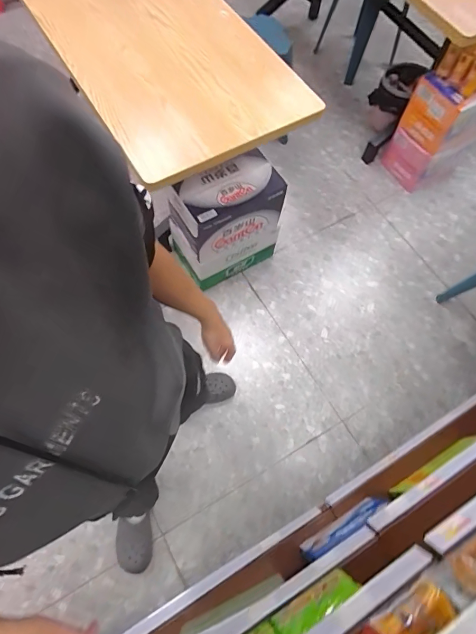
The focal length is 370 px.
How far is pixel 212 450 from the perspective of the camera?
1.43 m

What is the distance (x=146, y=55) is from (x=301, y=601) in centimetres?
153.5

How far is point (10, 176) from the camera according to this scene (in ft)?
0.58

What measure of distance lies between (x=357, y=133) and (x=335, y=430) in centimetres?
175.5

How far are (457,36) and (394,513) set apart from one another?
1718 millimetres

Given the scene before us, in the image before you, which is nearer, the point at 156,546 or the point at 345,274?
the point at 156,546

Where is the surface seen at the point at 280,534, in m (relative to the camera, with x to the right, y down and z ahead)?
(0.143, 0.729, 1.215)

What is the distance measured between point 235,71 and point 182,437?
1288 mm

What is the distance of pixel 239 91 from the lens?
1095mm

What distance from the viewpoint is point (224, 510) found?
1.36m

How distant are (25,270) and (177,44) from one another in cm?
128.3

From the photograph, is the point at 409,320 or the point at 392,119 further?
the point at 392,119

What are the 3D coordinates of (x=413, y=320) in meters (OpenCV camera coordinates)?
(0.810, 0.020, 1.730)

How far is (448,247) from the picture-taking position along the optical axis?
1.98 meters

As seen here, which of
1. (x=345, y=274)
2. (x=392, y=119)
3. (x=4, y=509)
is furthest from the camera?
(x=392, y=119)

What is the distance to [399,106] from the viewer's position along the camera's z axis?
6.581ft

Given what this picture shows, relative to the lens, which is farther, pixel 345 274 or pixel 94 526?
pixel 345 274

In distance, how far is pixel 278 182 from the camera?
1352 mm

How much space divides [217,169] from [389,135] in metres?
1.29

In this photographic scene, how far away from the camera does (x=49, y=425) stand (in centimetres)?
23.3

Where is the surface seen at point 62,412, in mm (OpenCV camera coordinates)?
(-117, 64, 240)

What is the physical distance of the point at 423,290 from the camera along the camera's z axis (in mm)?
1794

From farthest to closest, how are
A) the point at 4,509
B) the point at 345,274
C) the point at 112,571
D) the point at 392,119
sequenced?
the point at 392,119, the point at 345,274, the point at 112,571, the point at 4,509
